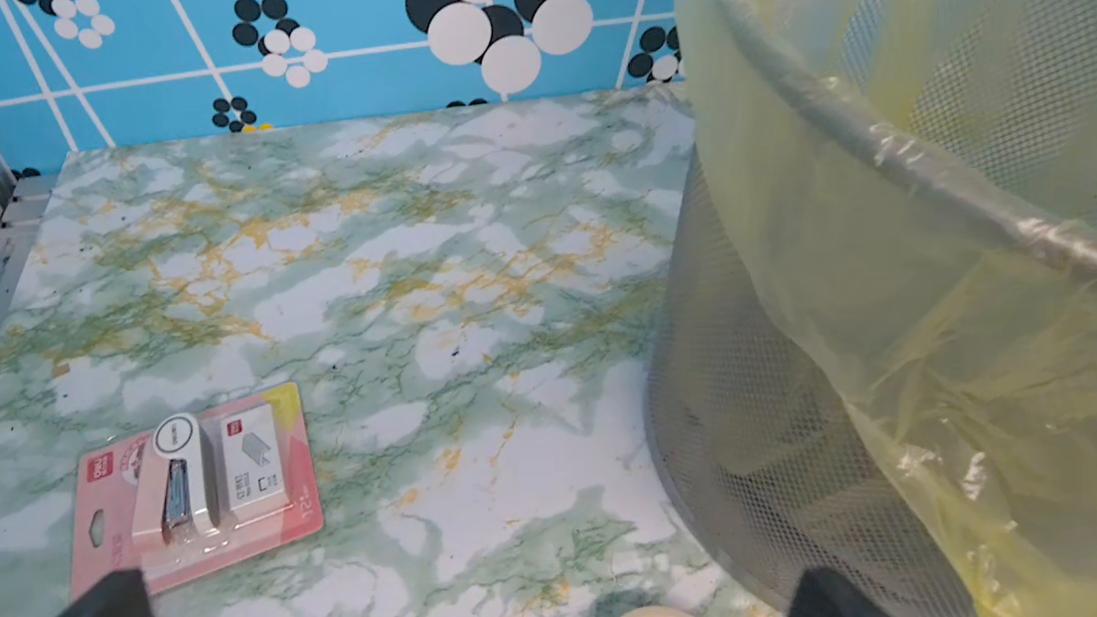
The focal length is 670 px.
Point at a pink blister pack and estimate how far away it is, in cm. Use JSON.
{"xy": [169, 518], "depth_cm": 36.2}
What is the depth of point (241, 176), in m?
0.58
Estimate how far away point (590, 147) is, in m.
0.60
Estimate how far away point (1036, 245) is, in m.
0.15
